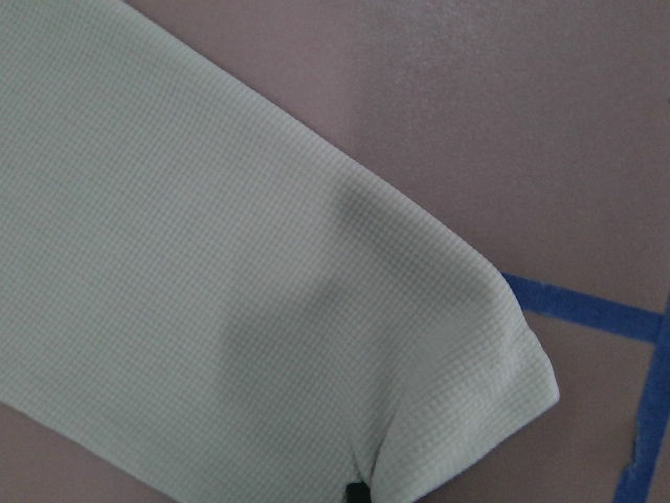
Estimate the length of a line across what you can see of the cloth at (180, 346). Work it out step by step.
Real size ~ 13.2 cm
Edges: (105, 458), (321, 139)
Size in the image = sqrt((321 - 105)**2 + (458 - 139)**2) = 385 px
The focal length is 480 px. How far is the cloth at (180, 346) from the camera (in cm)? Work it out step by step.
Distance = focal length * real size / size in the image = 480 * 13.2 / 385 = 16.5 cm
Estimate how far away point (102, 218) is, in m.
0.168
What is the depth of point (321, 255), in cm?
16.2
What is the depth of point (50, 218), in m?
0.169
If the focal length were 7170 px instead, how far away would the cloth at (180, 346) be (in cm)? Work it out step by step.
Distance = focal length * real size / size in the image = 7170 * 13.2 / 385 = 245.8 cm
